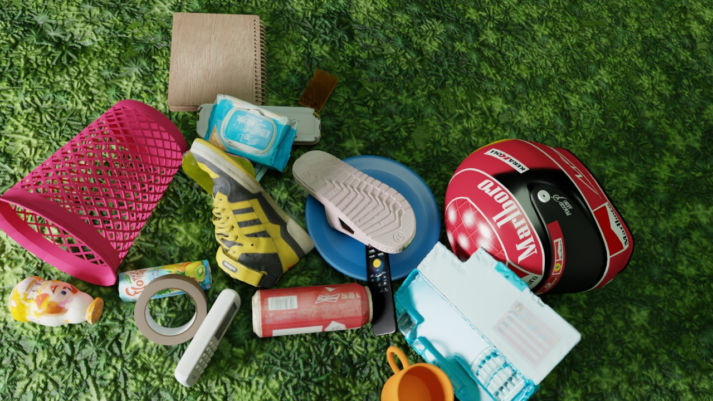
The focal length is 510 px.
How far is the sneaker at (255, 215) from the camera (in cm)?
73.1
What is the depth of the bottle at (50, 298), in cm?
69.5
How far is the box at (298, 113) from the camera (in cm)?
87.8
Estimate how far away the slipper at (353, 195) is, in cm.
80.1
